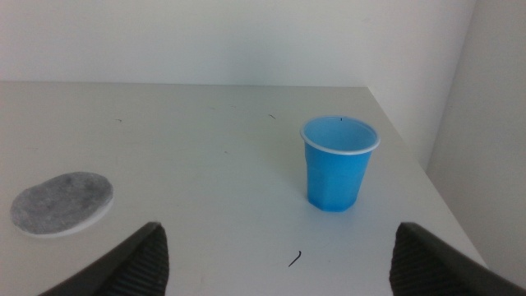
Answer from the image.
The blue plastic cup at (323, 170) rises 7.8 cm from the table.
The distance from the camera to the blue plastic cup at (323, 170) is 33.9 cm.
